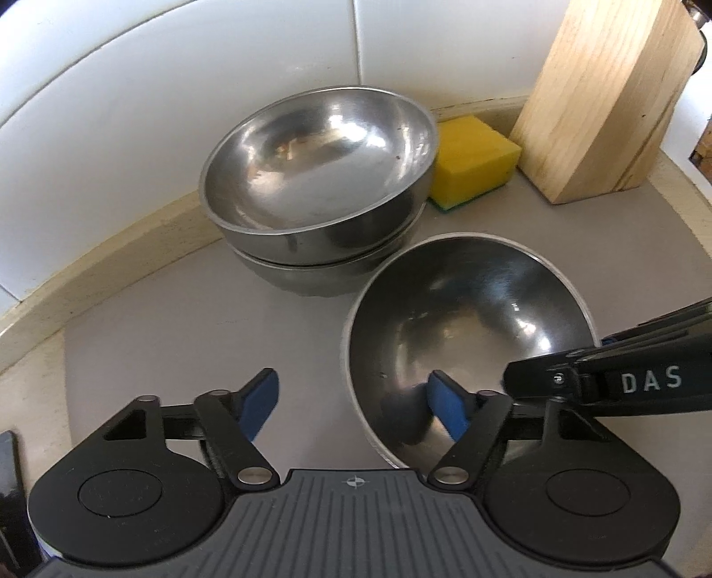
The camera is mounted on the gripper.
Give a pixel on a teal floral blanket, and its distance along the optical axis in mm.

no teal floral blanket visible

So how far away from us is the white tiled wall at x=134, y=89 in this picture?

123 millimetres

Is a yellow sponge visible?

yes

